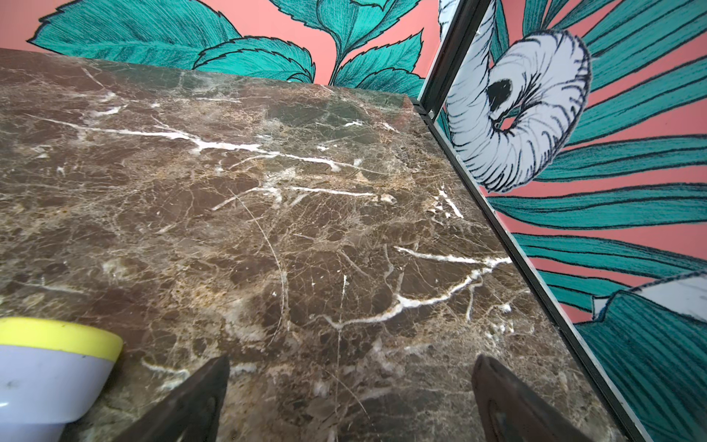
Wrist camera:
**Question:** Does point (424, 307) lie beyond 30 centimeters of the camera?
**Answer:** no

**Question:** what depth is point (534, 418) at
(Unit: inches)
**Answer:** 2.5 inches

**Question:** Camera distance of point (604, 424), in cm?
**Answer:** 16.6 centimeters

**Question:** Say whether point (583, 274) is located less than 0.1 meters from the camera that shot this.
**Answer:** no

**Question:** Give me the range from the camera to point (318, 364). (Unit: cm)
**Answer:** 15.4 centimeters

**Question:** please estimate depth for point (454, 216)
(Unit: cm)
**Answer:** 25.9 centimeters

